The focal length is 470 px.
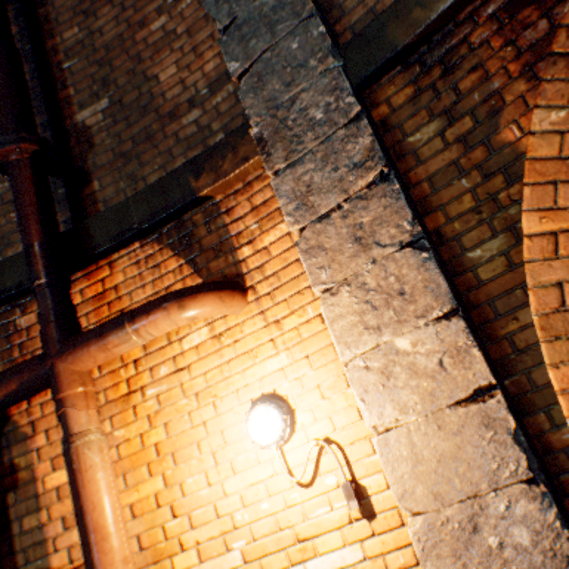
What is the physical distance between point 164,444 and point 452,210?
2210 millimetres

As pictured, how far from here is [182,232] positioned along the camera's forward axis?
3.32 metres

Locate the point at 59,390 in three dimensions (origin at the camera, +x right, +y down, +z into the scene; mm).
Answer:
(-1227, 594, 2892)

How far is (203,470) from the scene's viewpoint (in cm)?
293

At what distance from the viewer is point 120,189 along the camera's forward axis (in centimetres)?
362

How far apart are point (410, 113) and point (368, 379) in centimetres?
146

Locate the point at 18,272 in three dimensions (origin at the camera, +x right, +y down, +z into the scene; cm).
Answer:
(-181, -9, 361)

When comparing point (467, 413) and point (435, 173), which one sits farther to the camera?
point (435, 173)

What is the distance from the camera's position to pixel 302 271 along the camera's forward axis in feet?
9.30

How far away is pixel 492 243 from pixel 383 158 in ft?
2.32

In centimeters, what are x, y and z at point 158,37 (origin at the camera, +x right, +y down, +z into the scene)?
(-92, -188, 374)

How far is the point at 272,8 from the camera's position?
2925 mm

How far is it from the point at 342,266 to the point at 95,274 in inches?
75.7

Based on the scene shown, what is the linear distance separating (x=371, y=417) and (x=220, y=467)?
1.08 meters

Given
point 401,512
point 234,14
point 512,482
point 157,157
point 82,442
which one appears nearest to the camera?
point 512,482

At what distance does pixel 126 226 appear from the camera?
3391 mm

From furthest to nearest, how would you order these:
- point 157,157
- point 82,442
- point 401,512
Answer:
point 157,157
point 82,442
point 401,512

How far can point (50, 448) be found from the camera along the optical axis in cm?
332

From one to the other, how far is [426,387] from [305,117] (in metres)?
1.64

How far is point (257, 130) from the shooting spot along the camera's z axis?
2895 millimetres

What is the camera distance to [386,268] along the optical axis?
7.63 feet

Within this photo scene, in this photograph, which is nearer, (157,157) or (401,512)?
(401,512)
